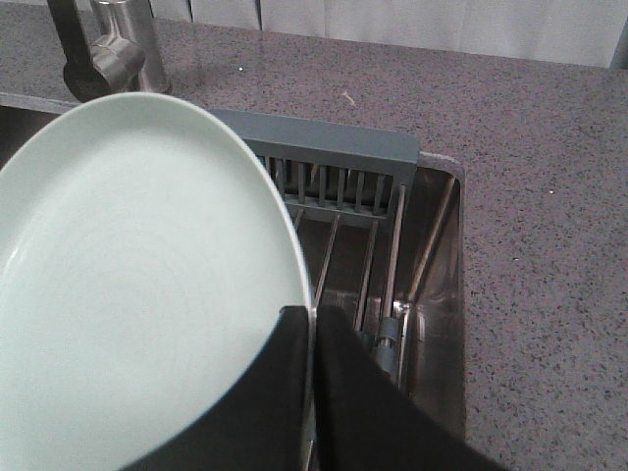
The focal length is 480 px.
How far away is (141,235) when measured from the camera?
0.602 ft

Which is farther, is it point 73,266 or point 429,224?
point 429,224

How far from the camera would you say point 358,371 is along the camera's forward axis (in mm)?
86

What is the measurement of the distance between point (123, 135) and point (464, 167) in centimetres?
27.7

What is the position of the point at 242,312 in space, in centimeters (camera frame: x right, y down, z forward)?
(-2.3, 3.1, 15.5)

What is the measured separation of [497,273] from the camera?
1.040 ft

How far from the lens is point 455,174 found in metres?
0.395

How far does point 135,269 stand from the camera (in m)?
0.181

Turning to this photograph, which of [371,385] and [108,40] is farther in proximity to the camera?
[108,40]

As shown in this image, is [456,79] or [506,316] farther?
[456,79]

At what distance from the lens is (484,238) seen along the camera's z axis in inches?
13.31

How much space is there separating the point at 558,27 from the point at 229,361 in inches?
18.82

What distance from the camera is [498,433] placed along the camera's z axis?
24.7cm

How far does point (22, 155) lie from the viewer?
7.94 inches

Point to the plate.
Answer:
(138, 285)

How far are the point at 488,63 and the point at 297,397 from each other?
0.491m

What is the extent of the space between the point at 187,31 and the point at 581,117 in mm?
411

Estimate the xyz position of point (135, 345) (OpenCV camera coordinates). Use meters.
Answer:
(-0.063, 0.046, 0.173)
